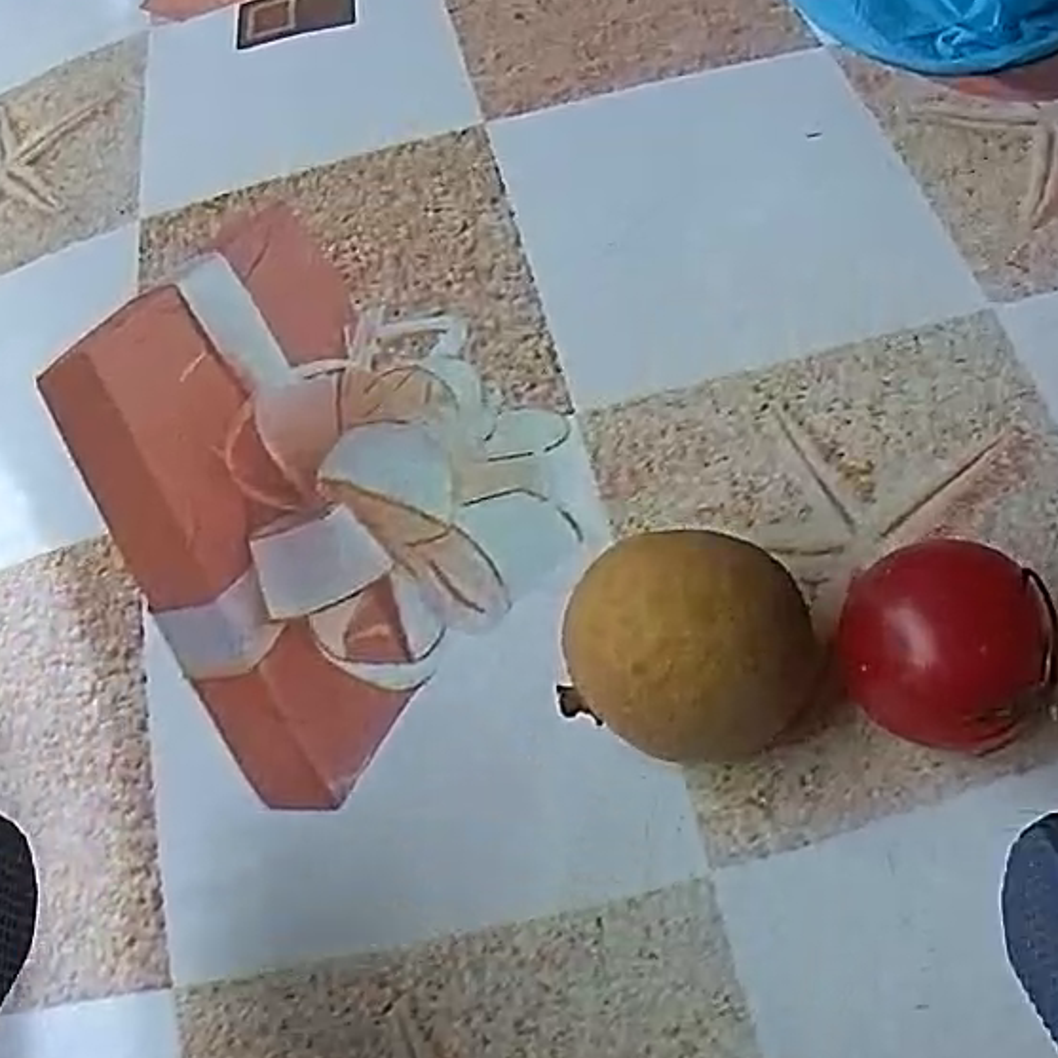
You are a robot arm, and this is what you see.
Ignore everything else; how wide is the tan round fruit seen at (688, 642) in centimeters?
2.7 centimeters

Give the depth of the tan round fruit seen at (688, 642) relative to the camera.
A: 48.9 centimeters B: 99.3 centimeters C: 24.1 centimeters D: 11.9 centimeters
D

